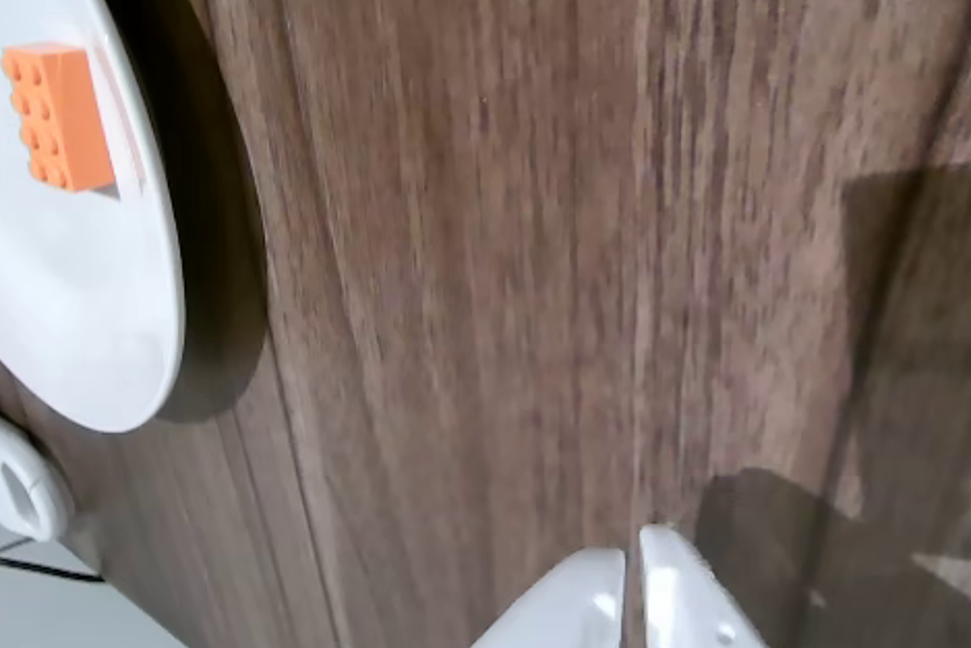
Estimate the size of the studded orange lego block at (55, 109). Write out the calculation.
Actual size ≈ 3.1 cm
Edge pixels: (40, 43), (74, 190)
Apparent size = √((74 − 40)² + (190 − 43)²) = 151 px
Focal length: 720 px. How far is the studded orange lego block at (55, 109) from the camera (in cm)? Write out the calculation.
Depth = focal length × actual size / apparent size = 720 × 3.1 / 151 = 14.8 cm
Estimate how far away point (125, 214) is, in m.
0.173
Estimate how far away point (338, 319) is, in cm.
15.6
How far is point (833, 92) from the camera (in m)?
0.085
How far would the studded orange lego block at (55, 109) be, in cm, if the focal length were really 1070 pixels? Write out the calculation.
Depth = focal length × actual size / apparent size = 1070 × 3.1 / 151 = 22.0 cm
